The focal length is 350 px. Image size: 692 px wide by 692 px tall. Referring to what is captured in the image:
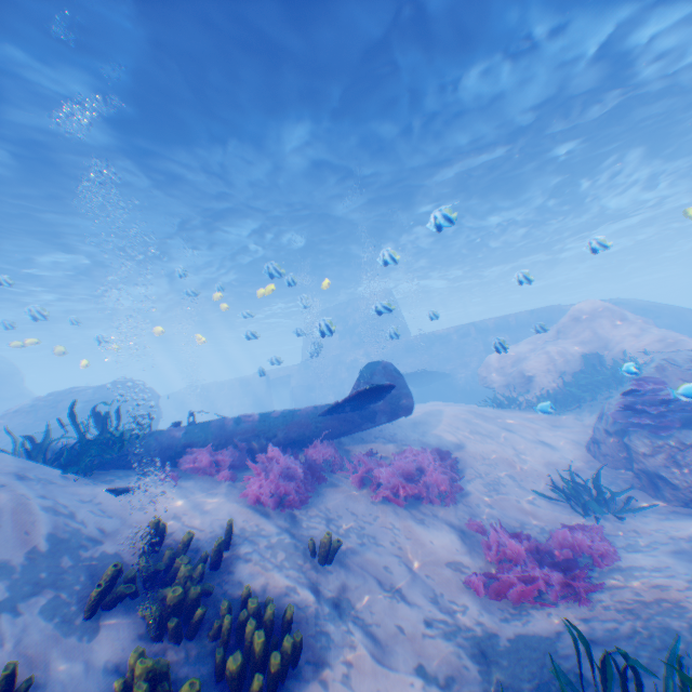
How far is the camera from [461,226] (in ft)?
75.4

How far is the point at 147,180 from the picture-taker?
13430mm

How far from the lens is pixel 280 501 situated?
6.83 meters

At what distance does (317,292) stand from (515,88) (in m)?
24.0

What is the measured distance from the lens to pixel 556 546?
6.49 meters

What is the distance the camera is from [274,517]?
645 cm

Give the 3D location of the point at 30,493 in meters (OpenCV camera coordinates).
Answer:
(-4.59, 2.15, 5.04)

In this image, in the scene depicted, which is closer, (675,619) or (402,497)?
(675,619)

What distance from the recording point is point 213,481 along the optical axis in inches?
288

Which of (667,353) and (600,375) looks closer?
(667,353)

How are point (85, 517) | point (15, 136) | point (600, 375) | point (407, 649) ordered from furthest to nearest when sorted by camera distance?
point (600, 375)
point (15, 136)
point (85, 517)
point (407, 649)

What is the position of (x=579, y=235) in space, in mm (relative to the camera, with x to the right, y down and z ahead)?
(19382, -9219, 28781)

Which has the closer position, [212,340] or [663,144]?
[663,144]

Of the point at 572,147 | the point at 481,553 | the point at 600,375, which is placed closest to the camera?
the point at 481,553

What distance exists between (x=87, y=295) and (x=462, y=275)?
32937 mm

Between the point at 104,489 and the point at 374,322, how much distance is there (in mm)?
24761

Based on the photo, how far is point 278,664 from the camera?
3611mm

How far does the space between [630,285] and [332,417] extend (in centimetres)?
7703

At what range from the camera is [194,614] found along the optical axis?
4.24m

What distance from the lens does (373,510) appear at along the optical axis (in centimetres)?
747

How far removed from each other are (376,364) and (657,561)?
6988 millimetres

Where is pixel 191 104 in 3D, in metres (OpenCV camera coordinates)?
(-4.60, -7.22, 10.34)

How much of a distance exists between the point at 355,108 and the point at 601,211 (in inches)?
857
